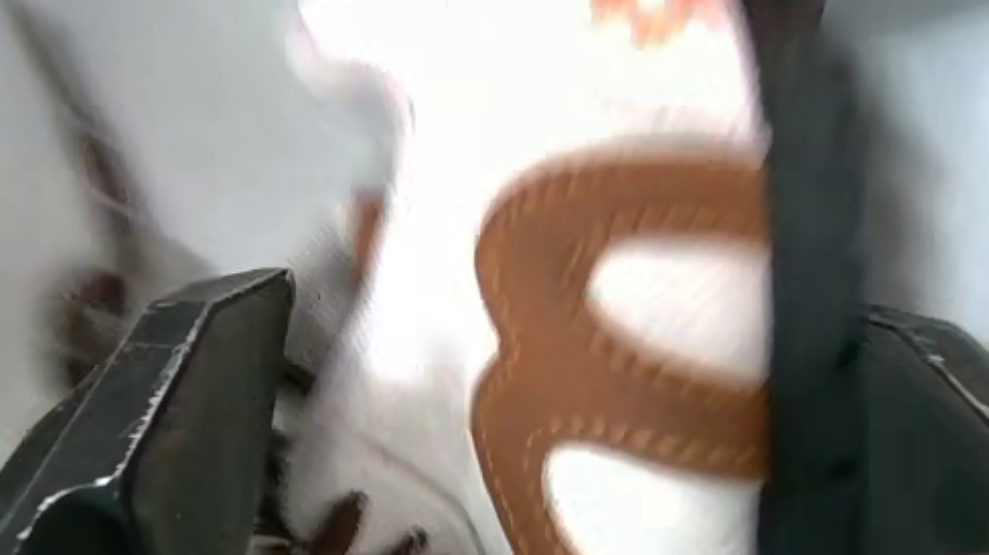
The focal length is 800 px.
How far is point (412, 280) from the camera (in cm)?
9.1
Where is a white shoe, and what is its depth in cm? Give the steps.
Location: (542, 389)
Opposite edges: (372, 264), (769, 276)
Apparent size = √((769 - 372)² + (276 - 264)²) = 397 px
Real size ≈ 4.4 cm
Distance from the camera = focal length × real size / apparent size = 800 × 4.4 / 397 = 8.9 cm
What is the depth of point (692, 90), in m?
0.088
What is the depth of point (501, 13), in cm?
10.4
